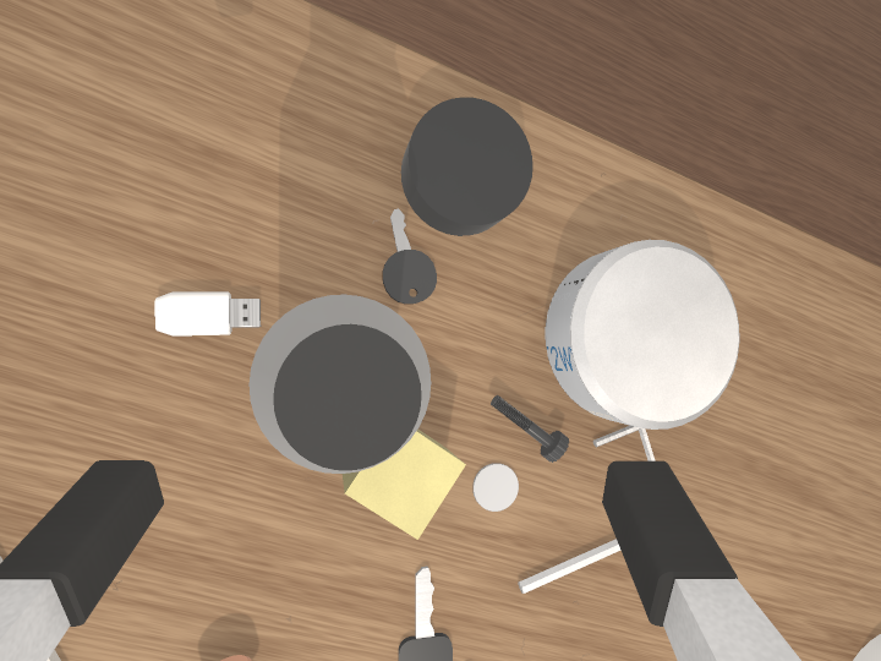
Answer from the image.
### How far past the fingertips, in the pointing direction, is the cylinder at (466, 167)? Use m.
Approx. 0.161 m.

### In which lateral direction, left or right, does the bolt at (547, 441) sit relative to the gripper?
Right.

### Could you tell me how far to the left or right the bottle at (339, 383) is from the fingers? Use m.
0.010 m left.

